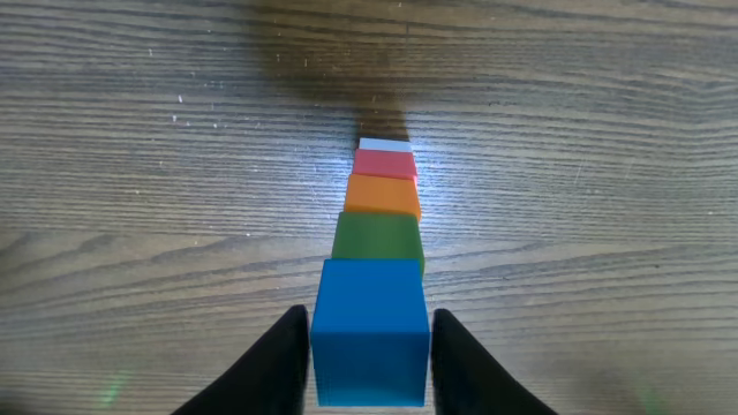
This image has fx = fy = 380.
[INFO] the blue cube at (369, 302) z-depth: 85 millimeters
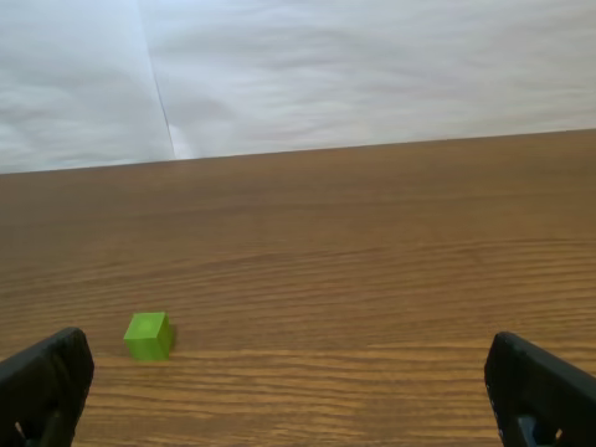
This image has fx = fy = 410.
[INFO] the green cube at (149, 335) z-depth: 301 millimeters
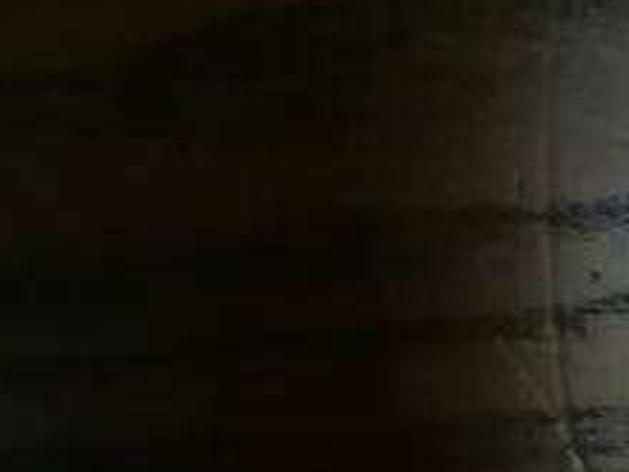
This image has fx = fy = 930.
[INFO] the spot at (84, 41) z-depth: 72 millimeters
